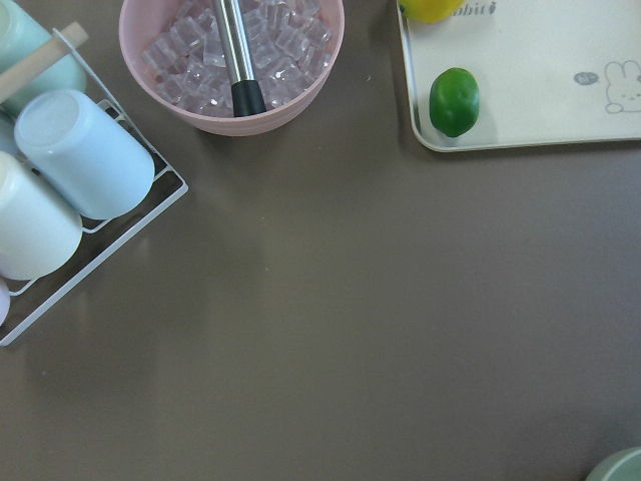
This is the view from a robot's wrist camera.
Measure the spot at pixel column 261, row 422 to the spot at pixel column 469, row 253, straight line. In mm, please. The distance is about 256 mm.
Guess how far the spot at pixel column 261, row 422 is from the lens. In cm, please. Roughly 42.2 cm from the viewpoint.
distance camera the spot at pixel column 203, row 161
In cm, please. It's 47.9 cm away.
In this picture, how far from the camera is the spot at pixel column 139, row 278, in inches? About 17.7 in from the camera.
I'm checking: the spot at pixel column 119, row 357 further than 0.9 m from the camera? no
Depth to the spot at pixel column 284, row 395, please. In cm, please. 42.8 cm or so.
